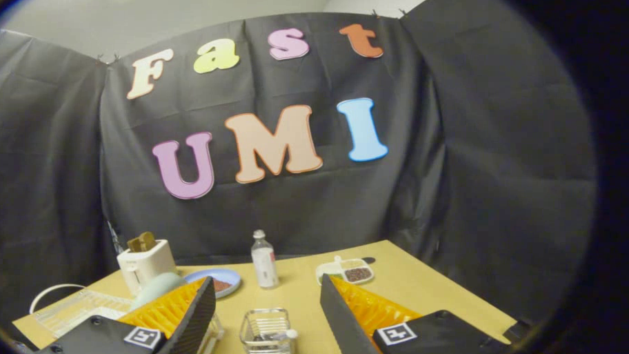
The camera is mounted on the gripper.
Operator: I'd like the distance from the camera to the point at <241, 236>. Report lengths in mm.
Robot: Roughly 874 mm
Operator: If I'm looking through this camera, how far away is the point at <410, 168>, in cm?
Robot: Roughly 94 cm
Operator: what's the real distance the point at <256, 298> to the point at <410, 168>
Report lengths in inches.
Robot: Roughly 33 in
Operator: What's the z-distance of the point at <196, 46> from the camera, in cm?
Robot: Roughly 87 cm
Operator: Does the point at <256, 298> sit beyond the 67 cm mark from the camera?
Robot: No
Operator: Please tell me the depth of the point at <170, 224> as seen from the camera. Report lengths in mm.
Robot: Roughly 831 mm
